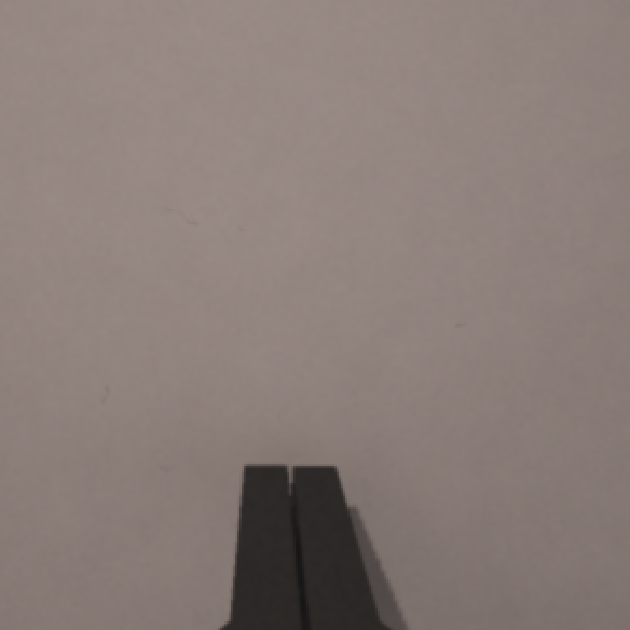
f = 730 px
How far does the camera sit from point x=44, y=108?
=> 6.2in
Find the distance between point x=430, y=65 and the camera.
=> 5.6in
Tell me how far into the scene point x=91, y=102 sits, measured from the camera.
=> 6.1in
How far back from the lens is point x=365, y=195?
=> 5.8in
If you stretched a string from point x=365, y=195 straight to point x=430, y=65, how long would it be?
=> 1.1in
